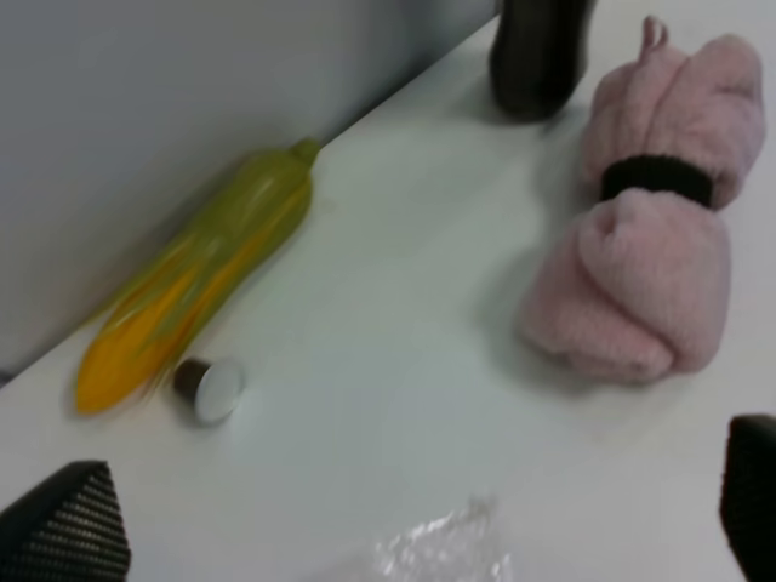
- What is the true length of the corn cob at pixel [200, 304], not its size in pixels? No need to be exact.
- Approx. 23 cm
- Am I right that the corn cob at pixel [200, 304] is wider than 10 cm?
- No
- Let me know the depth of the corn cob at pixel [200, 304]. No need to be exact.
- Approx. 43 cm
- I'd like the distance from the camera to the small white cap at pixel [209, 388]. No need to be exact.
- Approx. 41 cm
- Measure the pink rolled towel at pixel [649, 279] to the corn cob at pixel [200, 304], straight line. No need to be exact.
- Approx. 24 cm
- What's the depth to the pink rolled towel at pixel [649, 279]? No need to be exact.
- Approx. 36 cm
